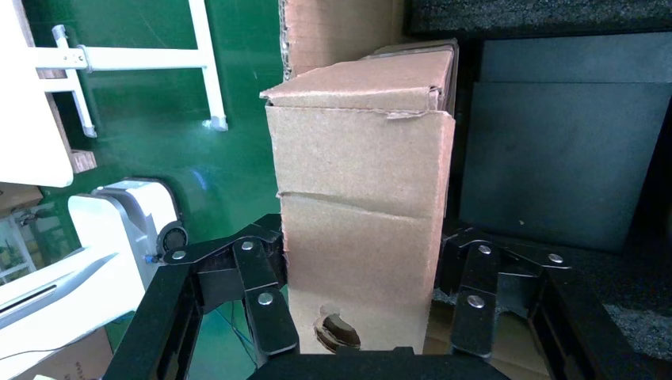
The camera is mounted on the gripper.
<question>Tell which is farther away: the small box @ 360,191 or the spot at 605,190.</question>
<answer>spot at 605,190</answer>
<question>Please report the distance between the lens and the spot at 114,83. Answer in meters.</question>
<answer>1.628</answer>
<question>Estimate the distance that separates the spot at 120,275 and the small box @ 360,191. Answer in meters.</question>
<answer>1.842</answer>
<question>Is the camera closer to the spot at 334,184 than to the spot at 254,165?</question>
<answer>yes</answer>
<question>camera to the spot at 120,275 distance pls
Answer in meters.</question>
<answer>1.605</answer>
